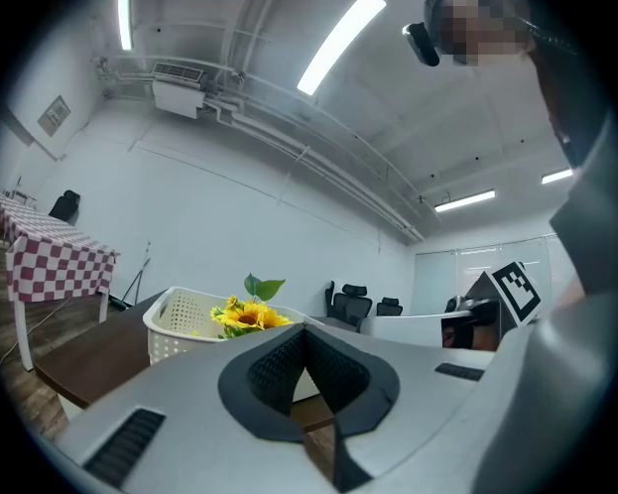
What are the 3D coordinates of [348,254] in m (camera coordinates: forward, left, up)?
(2.666, -0.722, -0.136)

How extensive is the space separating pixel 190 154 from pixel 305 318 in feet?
8.472

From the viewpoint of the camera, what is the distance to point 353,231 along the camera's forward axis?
9.232 ft

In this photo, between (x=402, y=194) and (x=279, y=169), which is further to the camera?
(x=402, y=194)

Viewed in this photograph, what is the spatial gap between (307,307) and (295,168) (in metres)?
2.289

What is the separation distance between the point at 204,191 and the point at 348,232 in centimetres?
242.6

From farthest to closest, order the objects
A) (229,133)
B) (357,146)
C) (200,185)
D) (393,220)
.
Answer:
(393,220) > (357,146) > (229,133) > (200,185)

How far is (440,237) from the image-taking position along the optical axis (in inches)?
118.76

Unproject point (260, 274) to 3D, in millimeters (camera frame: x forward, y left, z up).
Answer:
(1916, 646, -364)

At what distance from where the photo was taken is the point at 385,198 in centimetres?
323.6

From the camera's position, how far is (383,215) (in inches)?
112.26

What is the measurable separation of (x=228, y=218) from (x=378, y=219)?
10.107 ft

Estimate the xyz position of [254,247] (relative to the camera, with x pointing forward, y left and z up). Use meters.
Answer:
(1.926, 0.729, -0.007)

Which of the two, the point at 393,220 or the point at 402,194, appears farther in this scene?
the point at 402,194

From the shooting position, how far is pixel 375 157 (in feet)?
8.674

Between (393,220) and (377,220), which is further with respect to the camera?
(377,220)

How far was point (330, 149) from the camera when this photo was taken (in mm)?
2597

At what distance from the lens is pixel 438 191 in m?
2.709

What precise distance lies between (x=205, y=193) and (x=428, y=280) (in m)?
4.679

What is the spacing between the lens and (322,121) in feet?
7.043

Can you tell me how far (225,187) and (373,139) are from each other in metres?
2.693

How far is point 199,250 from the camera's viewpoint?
1597 mm

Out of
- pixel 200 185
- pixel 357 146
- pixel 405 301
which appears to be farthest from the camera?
pixel 405 301
